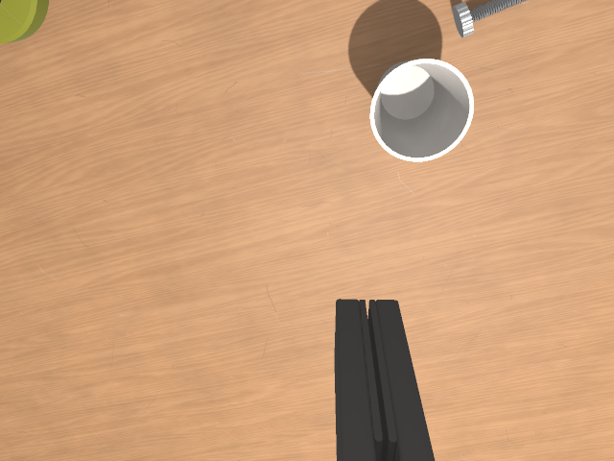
Right now, the bolt is 33.0 centimetres from the gripper tips.
Aligning the TCP with the cup requires a shift to the right.
Relative to my fingers, the point at column 445, row 175 is on my right.
Straight-line range from the fingertips to the point at column 363, row 156: 33.2 centimetres.
Distance from the claw tips to the point at column 361, row 82 is estimated at 32.6 centimetres.
